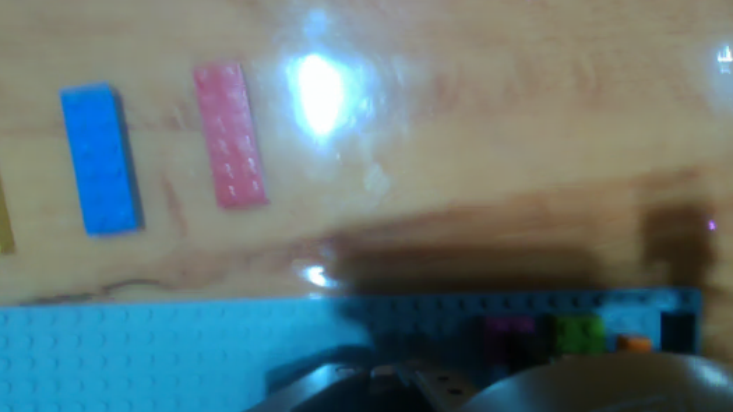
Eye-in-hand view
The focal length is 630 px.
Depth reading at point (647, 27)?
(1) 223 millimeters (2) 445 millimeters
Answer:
1
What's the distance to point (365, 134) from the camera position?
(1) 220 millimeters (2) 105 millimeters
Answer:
1
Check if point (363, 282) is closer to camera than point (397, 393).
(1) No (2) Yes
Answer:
1
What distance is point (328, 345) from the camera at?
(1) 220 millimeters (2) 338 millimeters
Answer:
1
